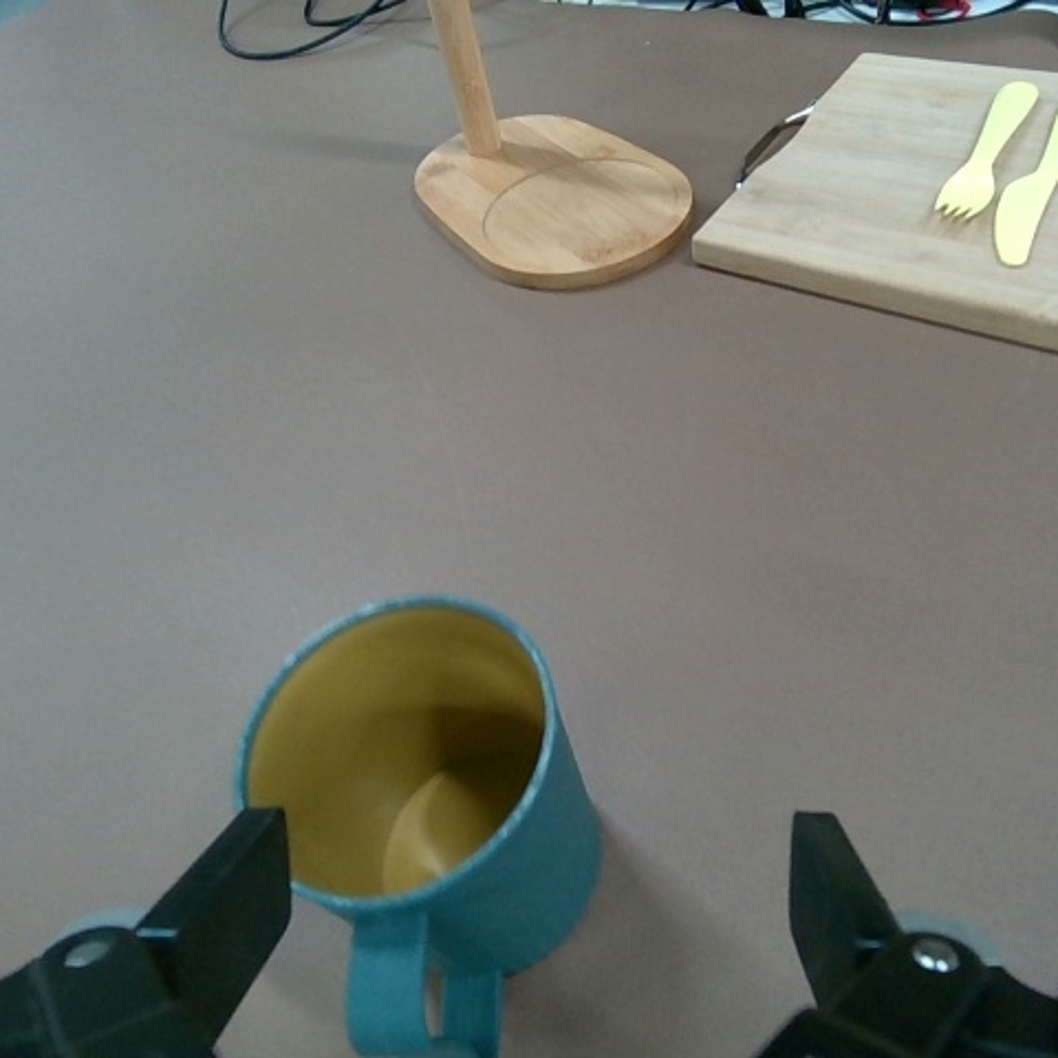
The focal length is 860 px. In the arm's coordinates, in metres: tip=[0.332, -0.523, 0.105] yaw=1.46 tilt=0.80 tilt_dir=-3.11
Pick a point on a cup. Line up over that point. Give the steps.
Cup: at (435, 772)
Where the gripper would land: (619, 1000)
Offset right in the image ≈ -0.063 m
Offset up in the image ≈ 0.074 m
Image right, in the arm's axes = (cos(yaw), sin(yaw)) = (cos(1.46), sin(1.46)) = (0.111, 0.994)
Image up, in the arm's axes = (-sin(yaw), cos(yaw)) = (-0.994, 0.111)
Move = offset right · image right + offset up · image up = -0.063 · (0.111, 0.994) + 0.074 · (-0.994, 0.111) = (-0.081, -0.054) m
New position = tip + move = (0.332, -0.523) + (-0.081, -0.054) = (0.251, -0.577) m
Distance to move = √((-0.081)² + (-0.054)²) = 0.097 m
Lined up before moving (within 0.02 m)? 0.097 ≥ 0.02, so no
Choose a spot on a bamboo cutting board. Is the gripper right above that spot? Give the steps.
Bamboo cutting board: at (873, 199)
Where the gripper would land: (619, 1000)
Offset right in the image ≈ 0.154 m
Offset up in the image ≈ 0.382 m
Image right, in the arm's axes = (cos(yaw), sin(yaw)) = (cos(1.46), sin(1.46)) = (0.111, 0.994)
Image up, in the arm's axes = (-sin(yaw), cos(yaw)) = (-0.994, 0.111)
Move = offset right · image right + offset up · image up = 0.154 · (0.111, 0.994) + 0.382 · (-0.994, 0.111) = (-0.363, 0.195) m
New position = tip + move = (0.332, -0.523) + (-0.363, 0.195) = (-0.031, -0.328) m
Distance to move = √((-0.363)² + 0.195²) = 0.412 m
Lined up (within 0.02 m)? 0.412 ≥ 0.02, so no
